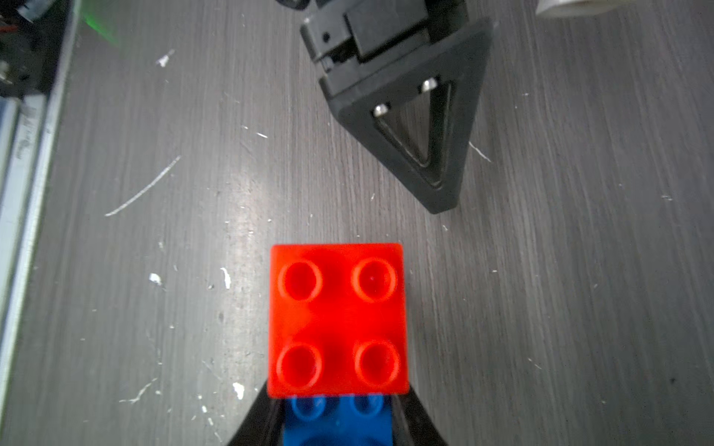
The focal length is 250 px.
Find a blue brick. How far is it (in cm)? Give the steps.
Pixel: (346, 420)
Edge pixels: (284, 420), (391, 420)
Size in pixels = 391 - 284 = 107 px
Physical size ≈ 3.0 cm
Depth = focal length · physical size / size in pixels = 250 · 3.0 / 107 = 7.0 cm
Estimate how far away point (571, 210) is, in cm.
17.4
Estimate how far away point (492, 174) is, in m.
0.185
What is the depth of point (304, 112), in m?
0.212
